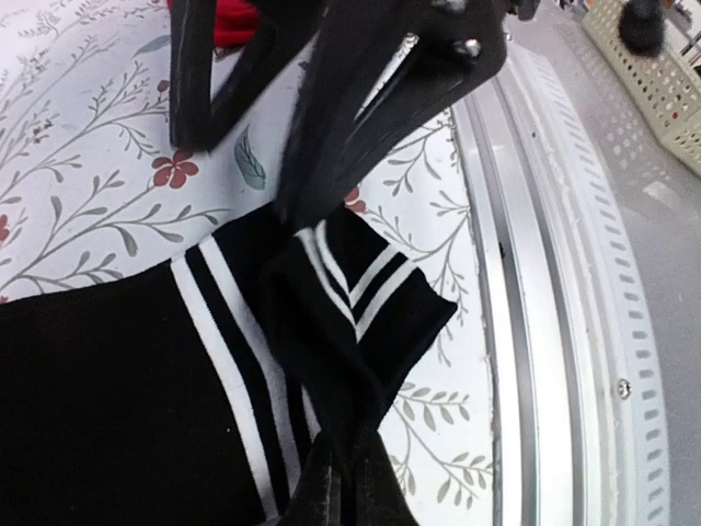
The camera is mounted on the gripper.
depth at the metal rail at (547,329) (m) = 0.14
estimated depth of the flat sock at (98,395) (m) = 0.08
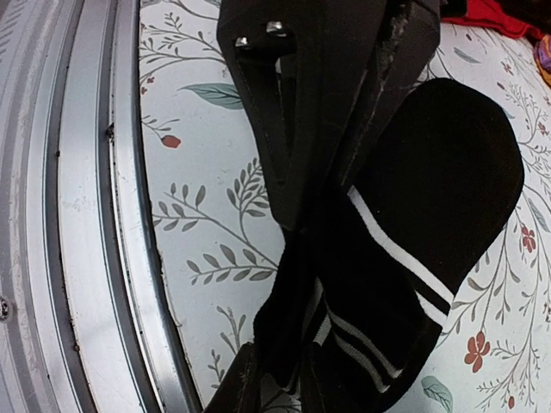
depth at the socks at (448,172) (m) = 0.12
estimated depth of the spot at pixel (417,221) (m) = 0.11
